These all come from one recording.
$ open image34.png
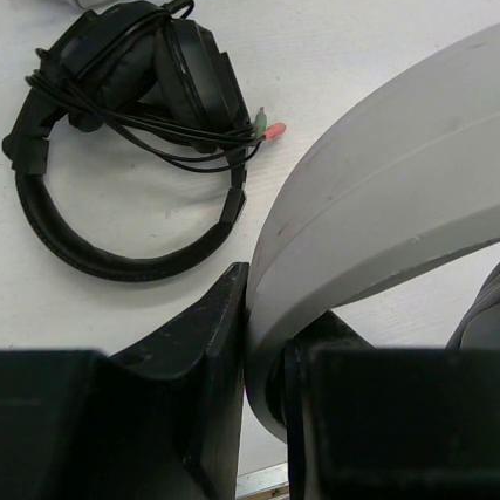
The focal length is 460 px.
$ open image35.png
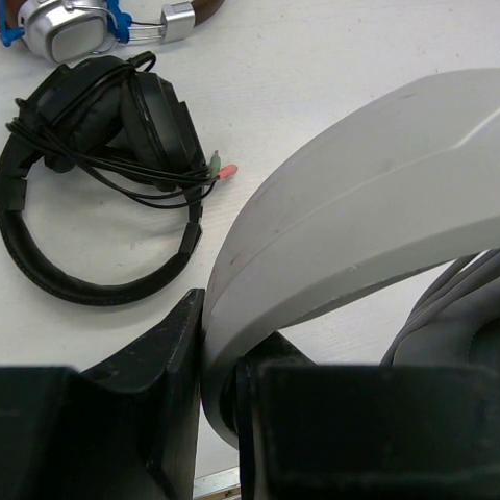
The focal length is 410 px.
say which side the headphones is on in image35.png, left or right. left
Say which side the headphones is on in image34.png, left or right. left
